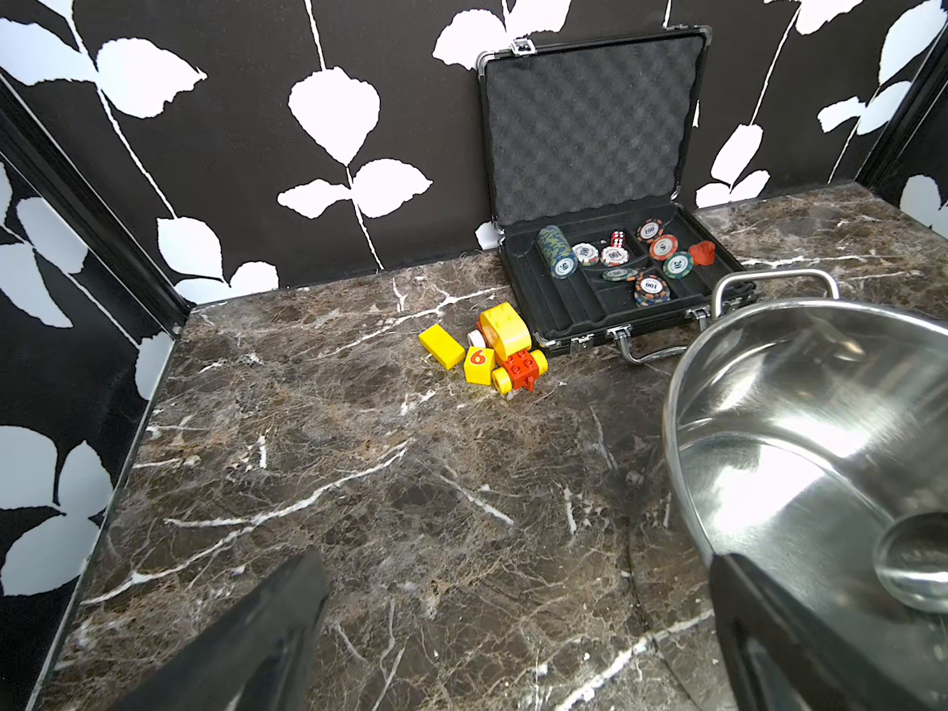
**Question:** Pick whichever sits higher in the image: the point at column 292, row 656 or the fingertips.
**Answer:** the fingertips

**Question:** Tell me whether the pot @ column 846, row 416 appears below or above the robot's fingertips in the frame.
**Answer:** above

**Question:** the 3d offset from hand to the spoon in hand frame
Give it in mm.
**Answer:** right 296 mm / down 178 mm / forward 115 mm

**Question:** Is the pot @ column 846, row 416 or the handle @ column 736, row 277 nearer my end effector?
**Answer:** the handle

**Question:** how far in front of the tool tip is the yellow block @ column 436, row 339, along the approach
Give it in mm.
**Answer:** 378 mm

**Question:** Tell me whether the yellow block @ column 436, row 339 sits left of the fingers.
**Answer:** yes

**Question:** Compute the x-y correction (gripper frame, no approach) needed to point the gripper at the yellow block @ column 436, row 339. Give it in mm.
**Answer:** left 97 mm / down 127 mm

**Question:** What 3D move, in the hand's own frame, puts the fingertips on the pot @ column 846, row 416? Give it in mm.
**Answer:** right 281 mm / down 115 mm / forward 213 mm

